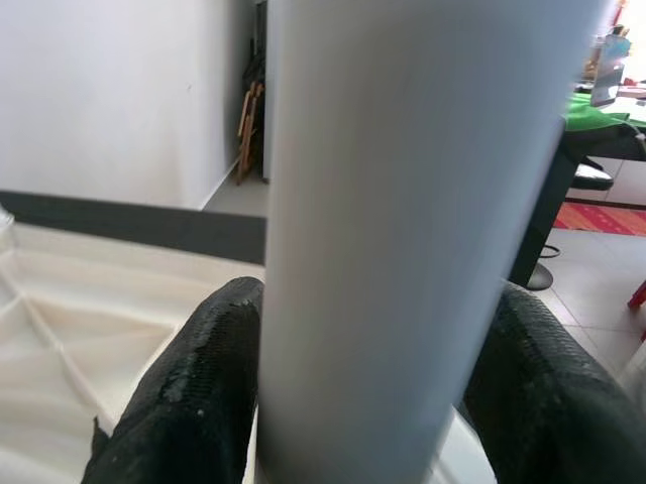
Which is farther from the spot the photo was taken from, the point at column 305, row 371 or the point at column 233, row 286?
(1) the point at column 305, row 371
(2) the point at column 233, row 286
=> 2
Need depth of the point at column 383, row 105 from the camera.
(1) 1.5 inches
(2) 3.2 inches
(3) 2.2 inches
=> 3
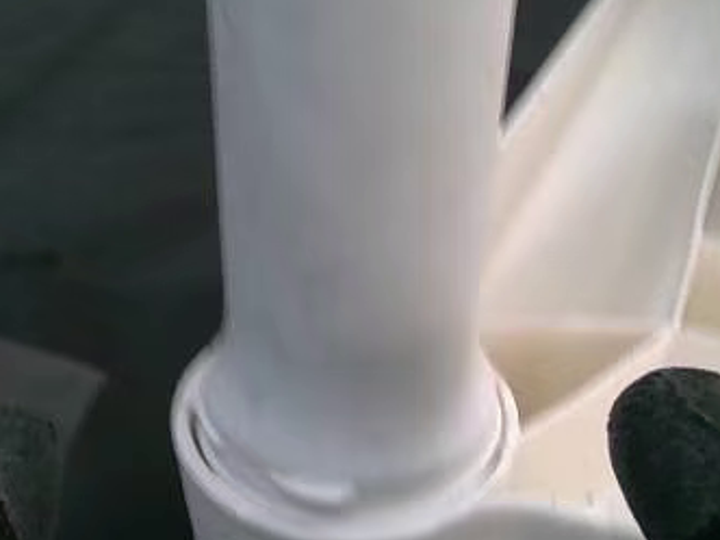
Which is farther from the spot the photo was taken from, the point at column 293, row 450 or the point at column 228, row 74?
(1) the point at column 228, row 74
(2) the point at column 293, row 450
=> 2
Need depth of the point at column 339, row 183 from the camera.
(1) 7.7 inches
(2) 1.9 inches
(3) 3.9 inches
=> 3
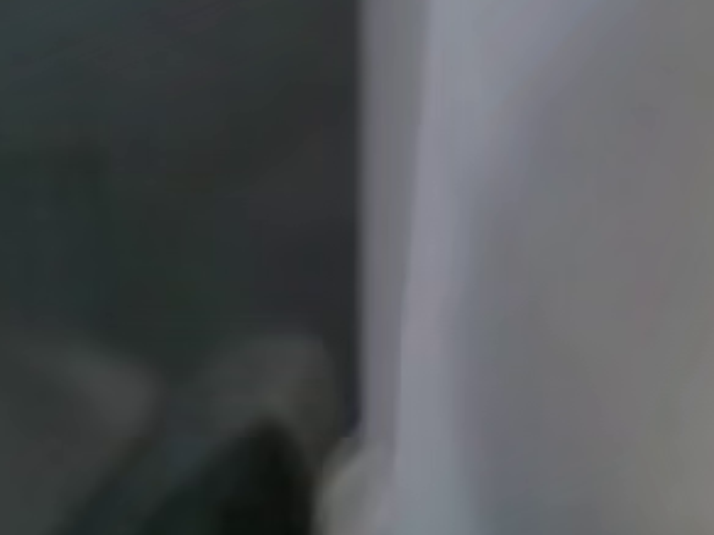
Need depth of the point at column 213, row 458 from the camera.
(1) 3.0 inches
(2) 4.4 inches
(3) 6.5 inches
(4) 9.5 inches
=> 1
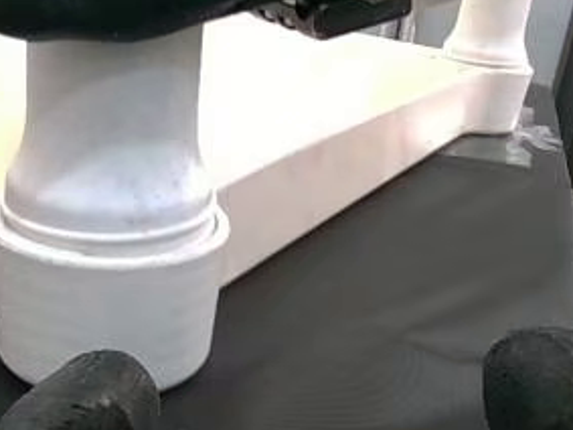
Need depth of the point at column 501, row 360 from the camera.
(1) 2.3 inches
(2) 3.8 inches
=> 2
